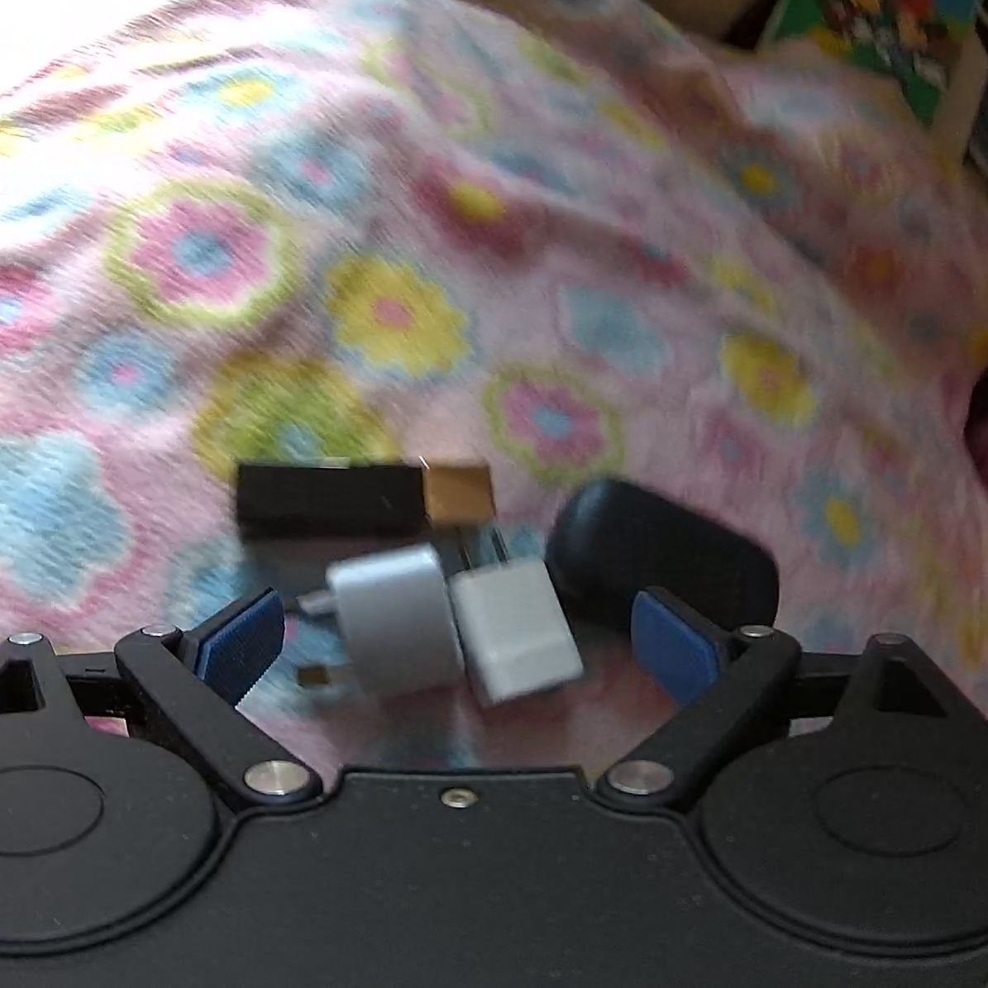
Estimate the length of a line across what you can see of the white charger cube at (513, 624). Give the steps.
Actual size ≈ 3.9 cm
Edge pixels: (497, 565), (533, 693)
Size in pixels = √((533 - 497)² + (693 - 565)²) = 133 px
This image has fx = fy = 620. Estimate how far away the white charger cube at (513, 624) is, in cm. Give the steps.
Distance from the camera = focal length · actual size / size in pixels = 620 · 3.9 / 133 = 18.2 cm
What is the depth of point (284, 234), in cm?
21.2
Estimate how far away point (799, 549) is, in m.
0.238
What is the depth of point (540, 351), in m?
0.236
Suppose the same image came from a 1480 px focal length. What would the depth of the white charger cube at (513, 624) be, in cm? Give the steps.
Distance from the camera = focal length · actual size / size in pixels = 1480 · 3.9 / 133 = 43.4 cm
